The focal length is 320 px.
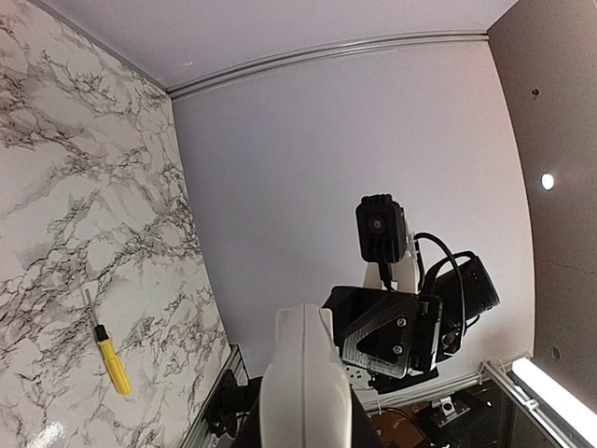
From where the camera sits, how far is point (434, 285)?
0.983 ft

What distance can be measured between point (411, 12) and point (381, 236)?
26.59 inches

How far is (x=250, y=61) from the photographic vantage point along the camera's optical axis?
736 millimetres

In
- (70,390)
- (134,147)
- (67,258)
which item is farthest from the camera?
(134,147)

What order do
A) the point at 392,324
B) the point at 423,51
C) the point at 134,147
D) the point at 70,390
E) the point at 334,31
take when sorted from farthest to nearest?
1. the point at 423,51
2. the point at 334,31
3. the point at 134,147
4. the point at 70,390
5. the point at 392,324

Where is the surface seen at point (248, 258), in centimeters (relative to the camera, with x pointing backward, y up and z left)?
(-81.2, -7.2, 14.5)

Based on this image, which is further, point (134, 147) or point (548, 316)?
point (548, 316)

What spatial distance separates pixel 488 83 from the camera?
745 mm

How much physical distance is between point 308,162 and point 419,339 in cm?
61.8

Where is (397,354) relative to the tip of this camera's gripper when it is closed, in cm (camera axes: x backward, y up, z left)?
(-11.7, -3.7, -6.7)

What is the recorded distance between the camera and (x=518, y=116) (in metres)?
1.881

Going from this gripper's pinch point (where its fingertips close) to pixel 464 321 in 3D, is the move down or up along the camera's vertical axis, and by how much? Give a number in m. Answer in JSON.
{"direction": "down", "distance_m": 0.036}

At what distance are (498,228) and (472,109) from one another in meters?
0.343

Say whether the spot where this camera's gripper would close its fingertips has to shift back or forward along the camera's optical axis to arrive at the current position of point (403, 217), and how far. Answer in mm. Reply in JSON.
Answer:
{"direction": "forward", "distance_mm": 150}

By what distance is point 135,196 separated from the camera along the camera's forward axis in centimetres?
50.4

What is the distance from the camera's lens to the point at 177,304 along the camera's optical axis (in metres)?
0.575

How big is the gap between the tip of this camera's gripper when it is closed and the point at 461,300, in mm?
234

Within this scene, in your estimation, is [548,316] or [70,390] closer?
[70,390]

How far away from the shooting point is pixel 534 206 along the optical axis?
1931mm

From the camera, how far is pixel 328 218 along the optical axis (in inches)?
31.40

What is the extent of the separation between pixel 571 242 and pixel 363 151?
71.77 inches

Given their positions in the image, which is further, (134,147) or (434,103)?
(434,103)

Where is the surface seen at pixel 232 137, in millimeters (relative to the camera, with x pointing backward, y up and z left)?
(-787, 242, 187)

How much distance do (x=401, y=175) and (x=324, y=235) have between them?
10.00 inches

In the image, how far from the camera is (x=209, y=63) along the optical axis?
0.686 m

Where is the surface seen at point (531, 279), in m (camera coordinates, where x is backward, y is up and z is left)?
(-0.791, -0.151, -0.699)

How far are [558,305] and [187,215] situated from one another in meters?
2.465
